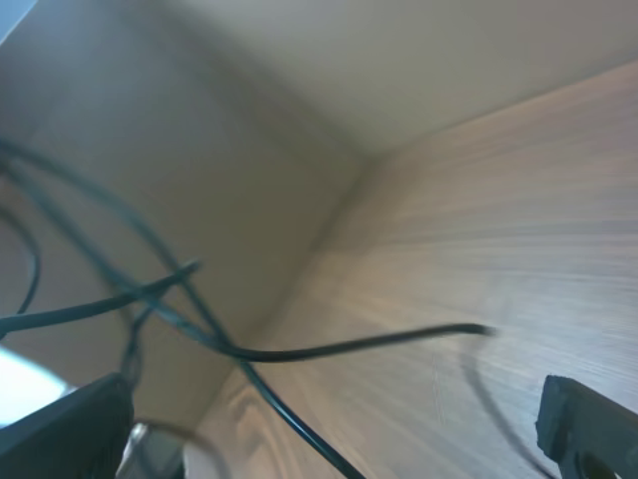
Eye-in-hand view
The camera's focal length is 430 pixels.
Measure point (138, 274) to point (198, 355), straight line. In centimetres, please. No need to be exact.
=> The distance is about 22 centimetres.
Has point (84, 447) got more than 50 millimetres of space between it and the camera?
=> Yep.
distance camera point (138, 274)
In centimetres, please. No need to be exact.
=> The camera is 93 centimetres from point (138, 274).
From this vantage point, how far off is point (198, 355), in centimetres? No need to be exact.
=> It's roughly 95 centimetres from the lens.
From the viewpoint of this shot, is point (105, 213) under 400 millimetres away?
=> Nope.
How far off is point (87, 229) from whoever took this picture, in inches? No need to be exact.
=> About 36 inches.
